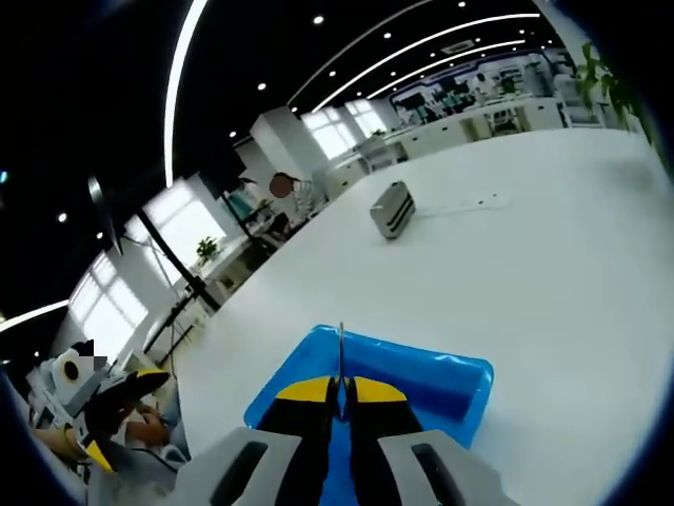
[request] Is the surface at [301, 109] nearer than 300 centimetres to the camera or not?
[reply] Nope.
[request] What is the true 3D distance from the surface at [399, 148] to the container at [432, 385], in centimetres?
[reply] 294.0 centimetres.
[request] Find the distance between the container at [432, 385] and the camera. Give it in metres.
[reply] 0.138 metres.
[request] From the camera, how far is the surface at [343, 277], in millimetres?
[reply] 375 millimetres.
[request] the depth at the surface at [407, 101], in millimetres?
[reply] 3917 millimetres.
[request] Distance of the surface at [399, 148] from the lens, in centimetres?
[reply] 246.3 centimetres.
